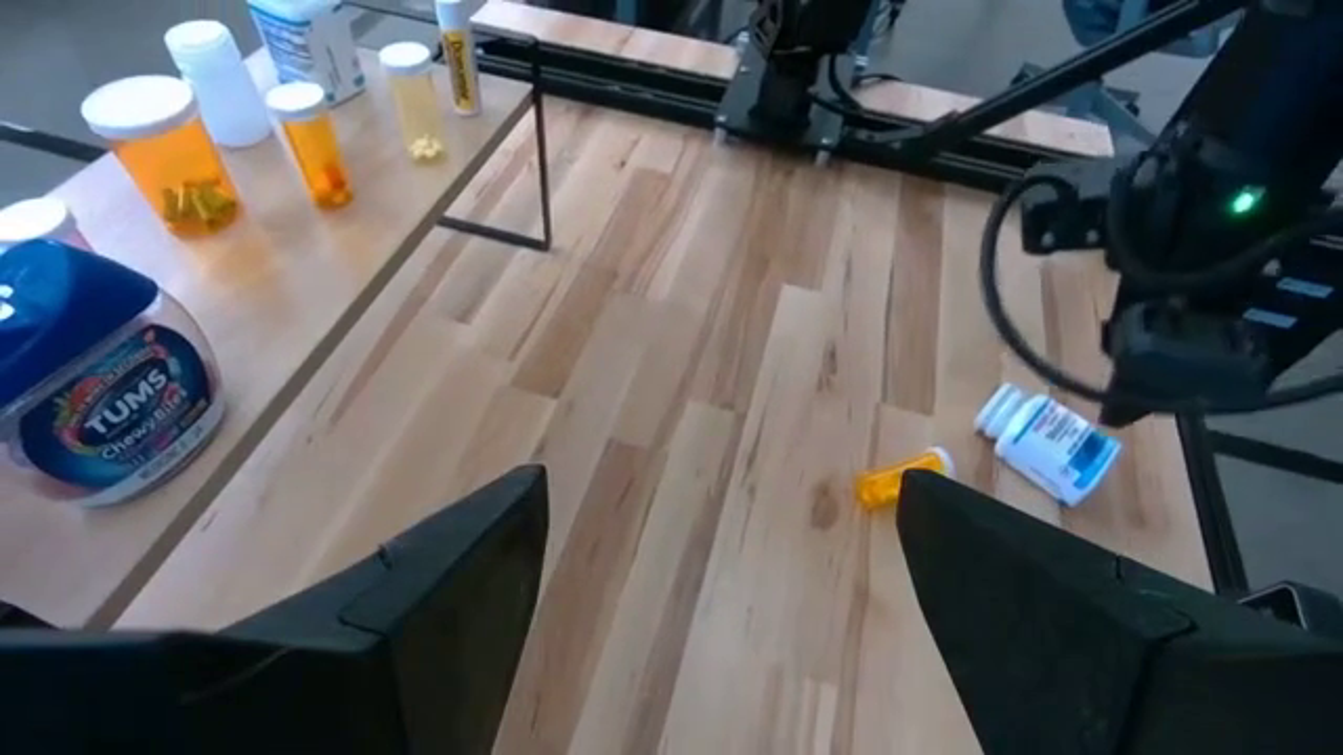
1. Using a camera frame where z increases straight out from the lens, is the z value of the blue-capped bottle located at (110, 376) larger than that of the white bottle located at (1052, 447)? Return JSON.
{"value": "no"}
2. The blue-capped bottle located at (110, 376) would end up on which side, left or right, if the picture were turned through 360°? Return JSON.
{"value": "left"}
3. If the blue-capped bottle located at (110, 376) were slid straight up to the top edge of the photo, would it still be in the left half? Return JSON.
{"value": "yes"}
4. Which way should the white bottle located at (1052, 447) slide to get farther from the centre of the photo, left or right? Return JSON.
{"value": "right"}
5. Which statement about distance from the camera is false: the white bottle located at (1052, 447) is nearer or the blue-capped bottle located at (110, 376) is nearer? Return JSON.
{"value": "the white bottle is nearer"}
